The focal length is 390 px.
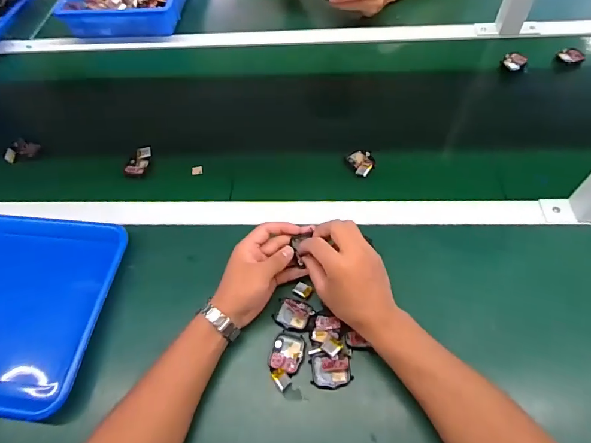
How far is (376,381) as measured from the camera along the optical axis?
0.446m

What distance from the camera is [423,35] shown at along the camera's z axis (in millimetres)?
805

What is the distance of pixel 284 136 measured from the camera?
2.916 feet

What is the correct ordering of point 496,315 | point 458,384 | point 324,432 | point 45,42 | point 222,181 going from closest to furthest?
point 458,384, point 324,432, point 496,315, point 222,181, point 45,42

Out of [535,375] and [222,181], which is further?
[222,181]

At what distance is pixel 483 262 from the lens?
1.720 feet

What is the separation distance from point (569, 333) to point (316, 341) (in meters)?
0.308

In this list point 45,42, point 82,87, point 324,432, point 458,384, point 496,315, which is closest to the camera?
point 458,384

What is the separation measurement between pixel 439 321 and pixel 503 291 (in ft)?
0.301

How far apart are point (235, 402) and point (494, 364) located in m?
0.312

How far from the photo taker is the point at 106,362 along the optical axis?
1.623ft

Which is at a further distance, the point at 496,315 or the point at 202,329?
the point at 496,315

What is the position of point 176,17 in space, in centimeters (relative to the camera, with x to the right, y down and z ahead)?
(-25.0, -43.0, 82.9)

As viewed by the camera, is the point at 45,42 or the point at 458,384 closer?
the point at 458,384

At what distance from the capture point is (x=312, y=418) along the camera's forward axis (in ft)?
1.432

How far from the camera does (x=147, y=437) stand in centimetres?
39.3

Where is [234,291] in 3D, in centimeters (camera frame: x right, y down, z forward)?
(-7.0, 8.0, 44.9)

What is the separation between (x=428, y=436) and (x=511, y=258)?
25.2cm

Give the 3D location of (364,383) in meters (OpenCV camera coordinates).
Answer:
(0.079, 0.184, 0.447)

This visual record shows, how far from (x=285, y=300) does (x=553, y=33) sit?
27.79 inches

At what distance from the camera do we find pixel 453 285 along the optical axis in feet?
1.711

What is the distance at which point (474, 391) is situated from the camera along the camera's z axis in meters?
0.376

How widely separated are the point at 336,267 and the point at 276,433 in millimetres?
193
